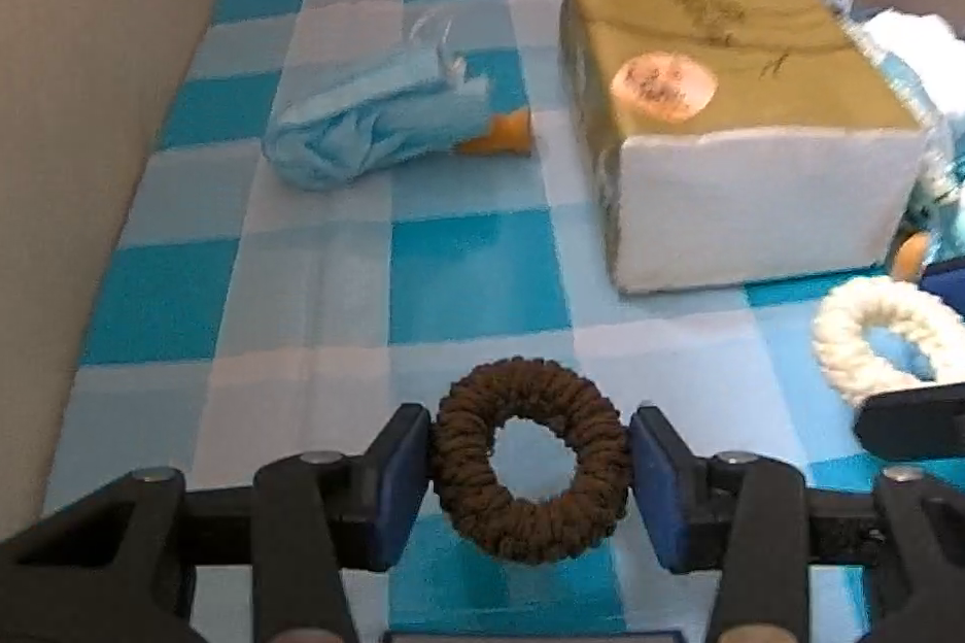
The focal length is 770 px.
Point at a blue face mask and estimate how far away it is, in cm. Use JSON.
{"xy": [388, 108], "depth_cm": 26.3}
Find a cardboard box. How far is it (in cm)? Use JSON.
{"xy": [749, 146], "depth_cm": 20.4}
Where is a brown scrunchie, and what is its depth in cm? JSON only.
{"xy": [543, 393], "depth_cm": 16.1}
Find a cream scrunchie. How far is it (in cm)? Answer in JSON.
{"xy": [887, 304], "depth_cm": 17.9}
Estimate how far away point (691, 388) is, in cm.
21.4
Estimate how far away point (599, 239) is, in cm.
25.9
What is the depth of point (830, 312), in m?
0.179
